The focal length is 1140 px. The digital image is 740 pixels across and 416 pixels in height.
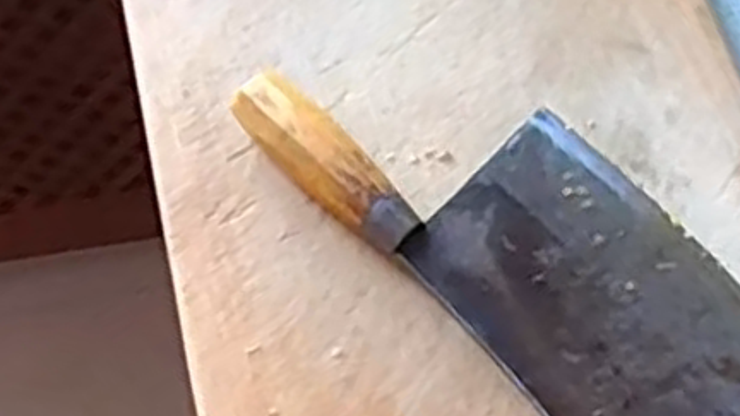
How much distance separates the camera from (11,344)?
1.342 meters

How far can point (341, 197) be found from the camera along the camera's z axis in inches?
19.43

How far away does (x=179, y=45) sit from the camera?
1.830 feet

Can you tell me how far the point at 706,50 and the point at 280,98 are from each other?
0.205 metres

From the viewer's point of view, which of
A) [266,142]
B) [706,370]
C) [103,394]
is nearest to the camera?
[706,370]

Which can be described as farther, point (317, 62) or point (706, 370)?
point (317, 62)

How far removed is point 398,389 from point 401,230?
0.067 metres

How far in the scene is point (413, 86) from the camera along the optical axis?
1.777 feet

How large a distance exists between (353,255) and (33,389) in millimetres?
920

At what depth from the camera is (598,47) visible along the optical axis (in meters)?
0.541

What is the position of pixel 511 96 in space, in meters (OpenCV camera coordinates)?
(0.067, -0.053, 0.533)

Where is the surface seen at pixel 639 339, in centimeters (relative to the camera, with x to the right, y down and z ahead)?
(11.4, 5.5, 46.9)

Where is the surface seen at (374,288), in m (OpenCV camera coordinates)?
(0.002, 0.035, 0.497)

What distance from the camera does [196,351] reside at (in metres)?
0.493

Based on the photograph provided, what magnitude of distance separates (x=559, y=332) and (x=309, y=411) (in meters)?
0.109

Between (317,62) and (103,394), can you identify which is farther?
(103,394)

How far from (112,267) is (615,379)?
984 millimetres

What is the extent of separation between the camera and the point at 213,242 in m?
0.509

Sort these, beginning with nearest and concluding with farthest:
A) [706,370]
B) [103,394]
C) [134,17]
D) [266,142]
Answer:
[706,370]
[266,142]
[134,17]
[103,394]

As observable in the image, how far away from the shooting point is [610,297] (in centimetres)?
47.8

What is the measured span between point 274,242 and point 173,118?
0.265 ft

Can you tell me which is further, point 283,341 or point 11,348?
point 11,348

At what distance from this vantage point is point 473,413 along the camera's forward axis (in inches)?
18.47
